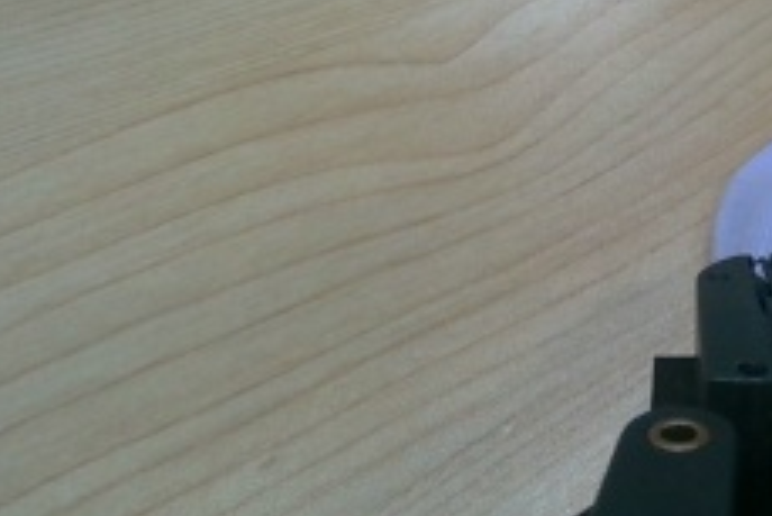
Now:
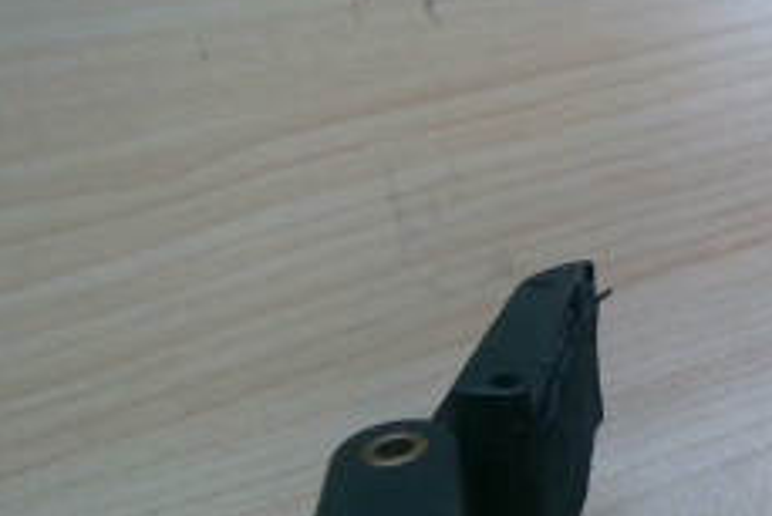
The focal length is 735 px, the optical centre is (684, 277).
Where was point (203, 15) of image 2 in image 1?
out of view
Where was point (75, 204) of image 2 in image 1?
out of view
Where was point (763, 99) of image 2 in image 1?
out of view
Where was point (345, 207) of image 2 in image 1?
out of view
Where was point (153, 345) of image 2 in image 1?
out of view
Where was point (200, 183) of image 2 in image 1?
out of view
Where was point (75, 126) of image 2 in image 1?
out of view
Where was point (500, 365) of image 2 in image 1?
on the gripper
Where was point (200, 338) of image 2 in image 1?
out of view
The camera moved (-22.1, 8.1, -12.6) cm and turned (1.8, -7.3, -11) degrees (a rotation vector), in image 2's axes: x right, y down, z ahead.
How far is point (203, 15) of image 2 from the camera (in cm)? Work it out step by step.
In image 1: out of view, so can't triangulate
Estimated depth ≈ 21.3 cm
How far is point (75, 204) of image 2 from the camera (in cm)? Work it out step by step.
In image 1: out of view, so can't triangulate
Estimated depth ≈ 17.5 cm
